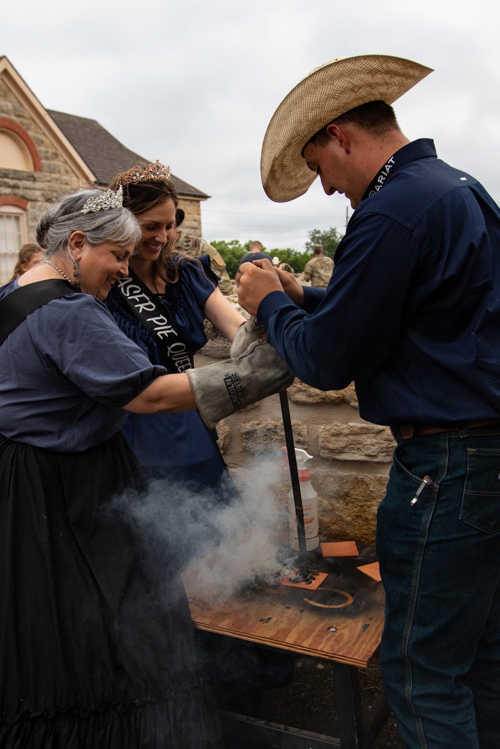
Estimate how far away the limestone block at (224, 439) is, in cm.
298.0
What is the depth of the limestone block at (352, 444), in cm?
261.3
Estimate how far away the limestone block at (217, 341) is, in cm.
299.0
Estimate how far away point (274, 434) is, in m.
2.90
